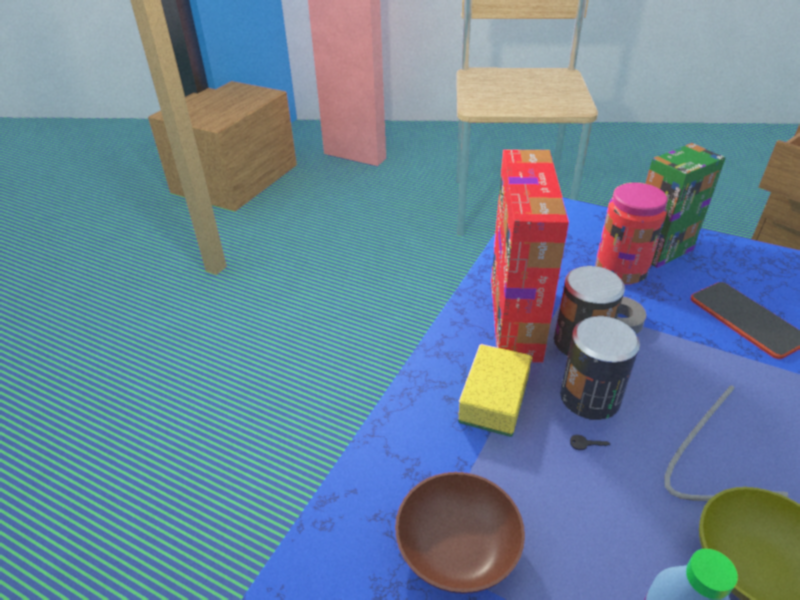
I'm wondering how far the box located at 527,251 is from pixel 170,170. I need it in meters. Roughly is fine.
Answer:
2.04 m
Would you say the jar located at 632,231 or the bowl located at 460,532 is farther from the camera?
Answer:
the jar
I'd like the distance from the camera to pixel 325,437. I need it in meters. Roughly is fine.
Answer:
1.54 m
What's the camera's distance to the sponge located at 494,390 (meters)? Roughly is fine.
Answer:
0.74 m
camera to pixel 572,326 distance pls
I need it in meters. Roughly is fine.
Answer:
0.79 m
What is the direct line distance between the sponge located at 494,390 and the bowl located at 460,532 (meters)? Roughly is fine.
Answer:
0.17 m
